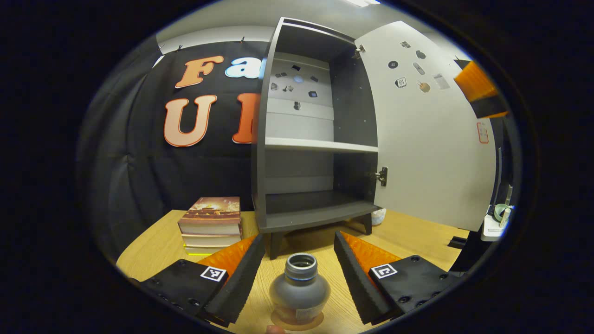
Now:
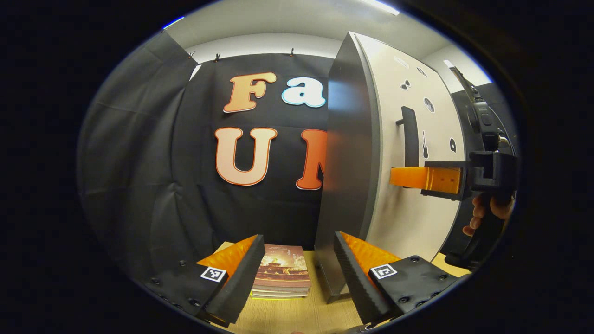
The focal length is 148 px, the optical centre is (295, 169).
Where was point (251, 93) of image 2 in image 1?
[200, 72]
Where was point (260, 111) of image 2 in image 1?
[205, 84]
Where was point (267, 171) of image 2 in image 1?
[206, 130]
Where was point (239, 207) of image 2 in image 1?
[183, 169]
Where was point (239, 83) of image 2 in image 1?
[191, 65]
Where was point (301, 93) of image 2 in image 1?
[242, 69]
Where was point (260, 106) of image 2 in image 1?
[206, 80]
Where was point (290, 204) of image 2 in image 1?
[227, 160]
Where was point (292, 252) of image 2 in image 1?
[228, 200]
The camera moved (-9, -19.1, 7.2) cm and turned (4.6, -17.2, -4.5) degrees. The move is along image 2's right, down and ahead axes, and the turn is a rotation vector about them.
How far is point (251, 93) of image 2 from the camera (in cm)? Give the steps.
In image 1: (200, 72)
Lens distortion: too large to triangulate
Depth ≈ 67.0 cm
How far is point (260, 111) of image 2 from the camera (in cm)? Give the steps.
In image 1: (205, 84)
Lens distortion: too large to triangulate
Depth ≈ 66.5 cm
